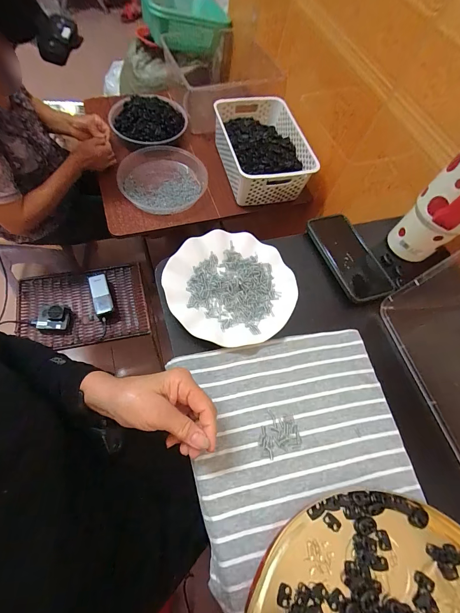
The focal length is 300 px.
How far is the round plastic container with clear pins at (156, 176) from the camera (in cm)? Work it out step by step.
Endpoints: (116, 180), (208, 180)
Real size ≈ 25.4 cm
Size in the image = 208 − 116 = 92 px
Depth = focal length × real size ÷ size in the image = 300 × 25.4 ÷ 92 = 82.8 cm
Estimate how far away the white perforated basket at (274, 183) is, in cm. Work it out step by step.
Endpoints: (267, 96), (267, 204)
Real size ≈ 30.0 cm
Size in the image = 204 − 96 = 108 px
Depth = focal length × real size ÷ size in the image = 300 × 30.0 ÷ 108 = 83.3 cm
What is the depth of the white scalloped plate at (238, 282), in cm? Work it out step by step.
Endpoints: (162, 286), (297, 286)
Real size ≈ 19.7 cm
Size in the image = 297 − 162 = 135 px
Depth = focal length × real size ÷ size in the image = 300 × 19.7 ÷ 135 = 43.8 cm
